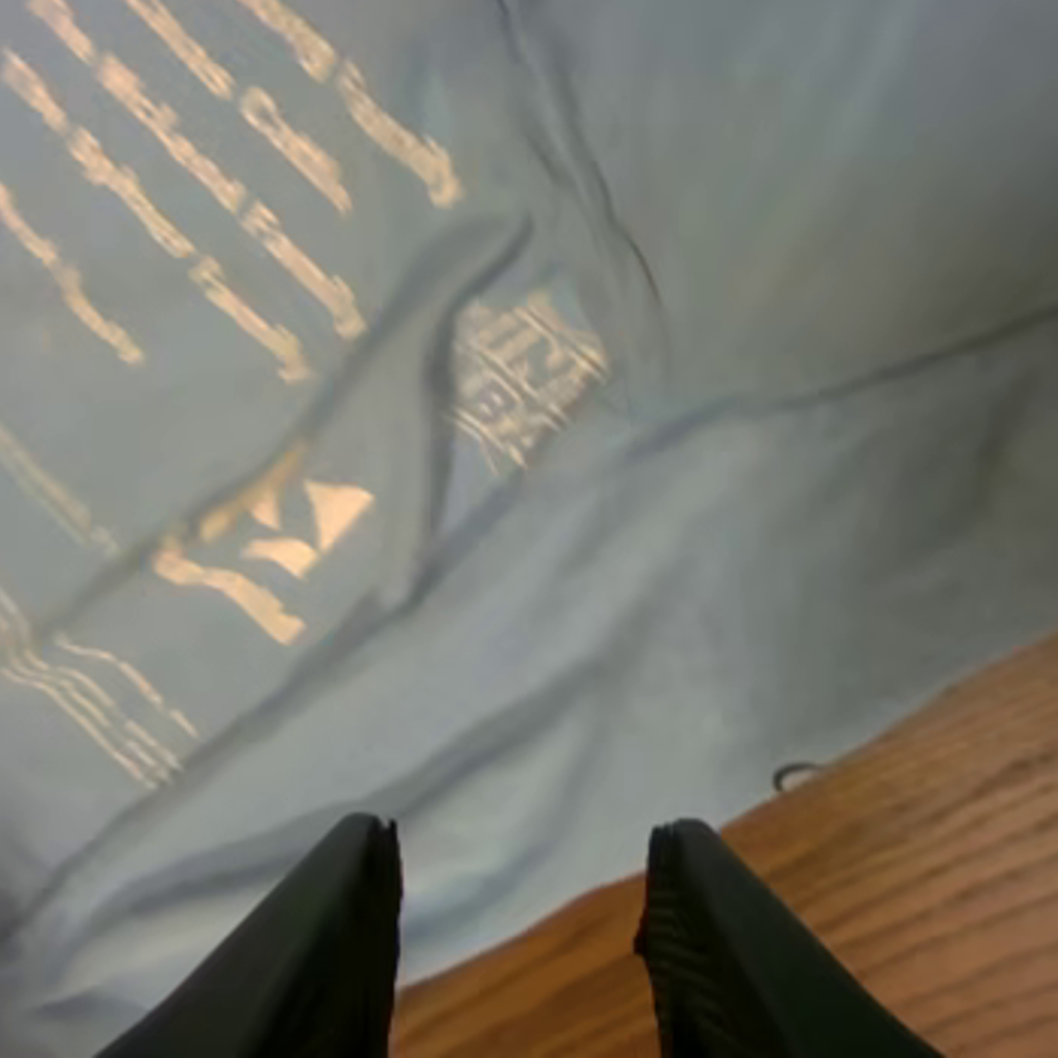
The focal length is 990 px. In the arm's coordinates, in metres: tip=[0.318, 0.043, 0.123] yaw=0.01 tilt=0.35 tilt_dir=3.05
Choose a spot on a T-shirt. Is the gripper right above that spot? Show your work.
T-shirt: pixel (316, 392)
Going straight down, the gripper lands at: (736, 443)
Offset right in the picture ~ -0.106 m
Offset up in the picture ~ 0.000 m
Picture right, in the arm's axes = (cos(yaw), sin(yaw)) = (cos(0.01), sin(0.01)) = (1.000, 0.010)
Picture up, in the arm's axes = (-sin(yaw), cos(yaw)) = (-0.010, 1.000)
Move = offset right * picture right + offset up * picture up = -0.106 * (1.000, 0.010) + 0.000 * (-0.010, 1.000) = (-0.106, -0.001) m
New position = tip + move = (0.318, 0.043) + (-0.106, -0.001) = (0.212, 0.042) m
Distance to move = sqrt((-0.106)**2 + (-0.001)**2) = 0.106 m
Lined up (within 0.02 m)? 0.106 >= 0.02, so no
